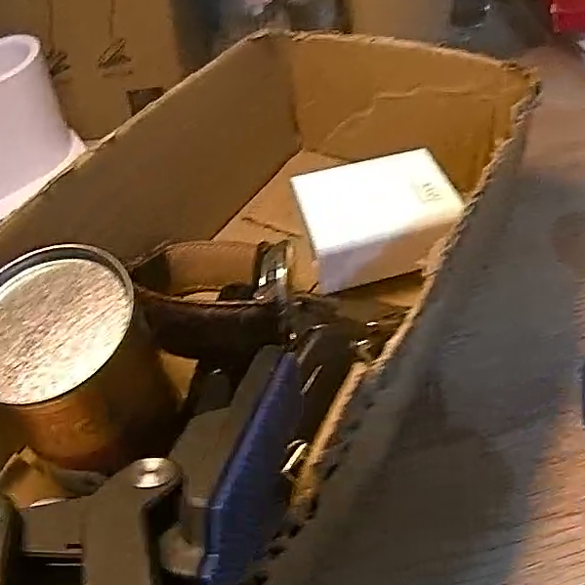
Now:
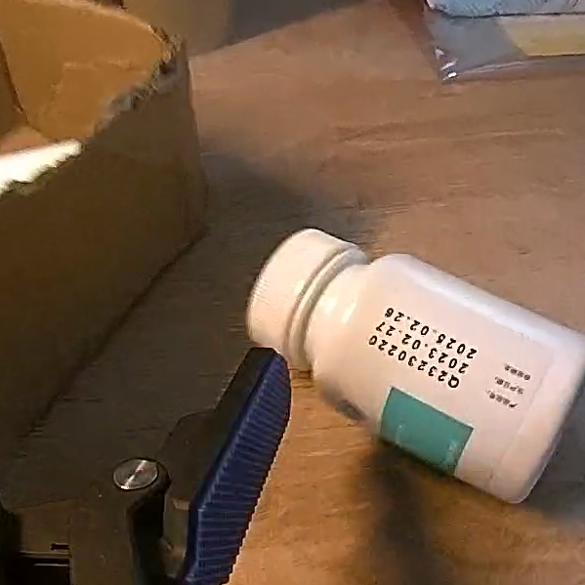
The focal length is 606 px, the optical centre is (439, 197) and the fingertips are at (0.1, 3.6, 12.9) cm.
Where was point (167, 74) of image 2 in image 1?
[534, 94]
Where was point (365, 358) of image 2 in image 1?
out of view
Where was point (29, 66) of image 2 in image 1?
[327, 97]
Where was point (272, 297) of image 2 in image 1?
out of view
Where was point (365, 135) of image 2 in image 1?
[584, 146]
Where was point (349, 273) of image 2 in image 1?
out of view
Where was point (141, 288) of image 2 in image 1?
[485, 258]
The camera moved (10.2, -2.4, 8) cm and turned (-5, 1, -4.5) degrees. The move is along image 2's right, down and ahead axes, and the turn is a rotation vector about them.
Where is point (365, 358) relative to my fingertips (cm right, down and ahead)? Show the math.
In image 1: out of view, so can't triangulate
Depth ≈ 12.2 cm
Right of the camera = (x - centre x) * depth / focal length = (365 - 439) * 12.2 / 606 = -1.5 cm
Down from the camera = (y - centre y) * depth / focal length = (358 - 197) * 12.2 / 606 = 3.2 cm
Offset = (right, down, depth) - fingertips = (-1.5, 3.2, 12.2) - (0.1, 3.6, 12.9) = (-1.6, -0.4, -0.7) cm
Is that point where the fingertips would close? yes
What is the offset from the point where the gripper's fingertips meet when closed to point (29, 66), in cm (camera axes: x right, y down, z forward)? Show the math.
In image 1: (327, 97)
Lens distortion: too large to triangulate
Depth ≈ 18.3 cm
Right of the camera ≈ -15.2 cm
Down from the camera ≈ -4.9 cm
Offset = (right, down, depth) - fingertips = (-15.2, -4.9, 18.3) - (0.1, 3.6, 12.9) = (-15.3, -8.5, 5.4) cm
Is that point where the fingertips would close? no
